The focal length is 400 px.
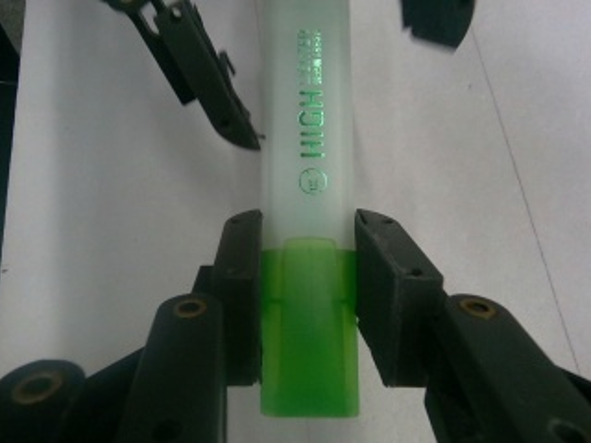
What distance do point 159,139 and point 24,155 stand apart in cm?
5.6

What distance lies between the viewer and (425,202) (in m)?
0.155

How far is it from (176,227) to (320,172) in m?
0.082

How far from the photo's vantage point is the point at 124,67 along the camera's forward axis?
0.170m

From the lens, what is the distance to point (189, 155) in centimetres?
15.9

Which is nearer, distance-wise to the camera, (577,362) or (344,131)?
(344,131)

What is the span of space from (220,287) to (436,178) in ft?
0.371

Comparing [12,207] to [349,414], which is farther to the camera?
[12,207]

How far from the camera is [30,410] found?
0.168 feet

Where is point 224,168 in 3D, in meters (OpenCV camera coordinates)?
(-0.028, -0.021, 0.157)

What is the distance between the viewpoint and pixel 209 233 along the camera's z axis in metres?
0.150

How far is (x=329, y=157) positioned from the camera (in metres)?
0.088

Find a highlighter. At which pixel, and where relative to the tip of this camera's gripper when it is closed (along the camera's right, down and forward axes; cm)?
(307,185), offset (0.0, -1.6, -2.6)

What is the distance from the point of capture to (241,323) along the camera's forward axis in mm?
74

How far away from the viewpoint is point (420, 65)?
0.573ft

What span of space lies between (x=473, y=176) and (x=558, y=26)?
85 mm

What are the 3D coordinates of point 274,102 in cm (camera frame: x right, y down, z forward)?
(-0.5, -2.7, 9.1)
